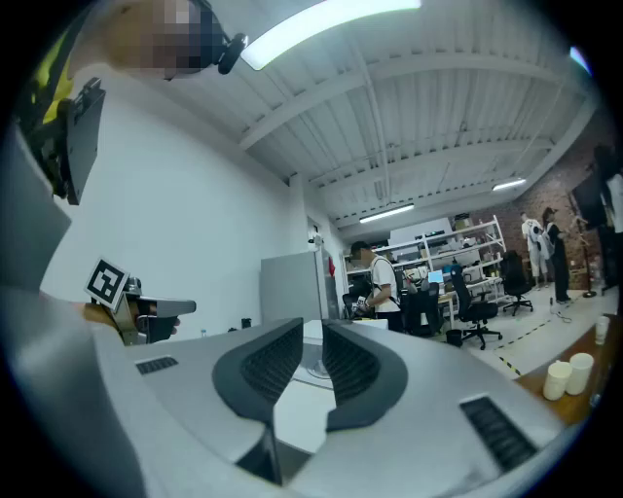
depth at the turntable located at (316, 368):
0.61m
depth at the point at (236, 154):
1.32m
depth at the point at (413, 177):
2.36m
depth at the point at (426, 327):
1.45m
